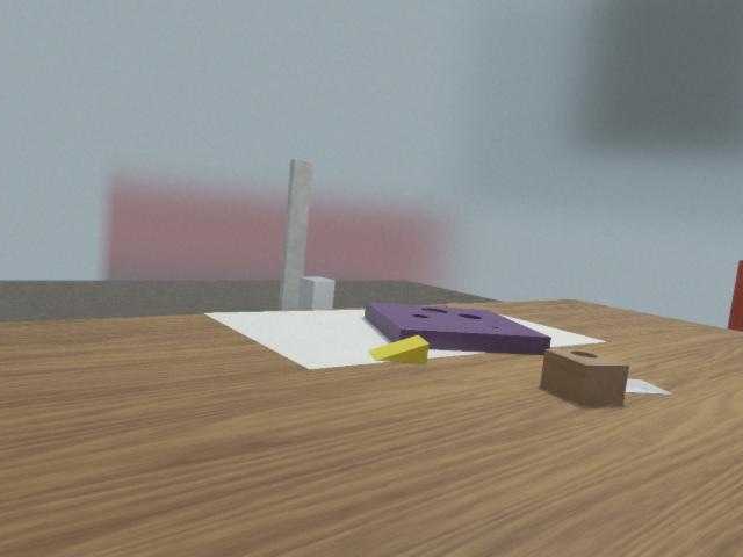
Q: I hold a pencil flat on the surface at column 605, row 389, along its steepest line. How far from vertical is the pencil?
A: Approx. 0 degrees.
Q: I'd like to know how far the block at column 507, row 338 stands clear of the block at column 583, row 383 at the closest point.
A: Approx. 132 millimeters.
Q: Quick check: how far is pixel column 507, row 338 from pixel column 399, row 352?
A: Approx. 180 millimeters.
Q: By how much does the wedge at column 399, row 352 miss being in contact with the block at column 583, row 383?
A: Approx. 127 millimeters.
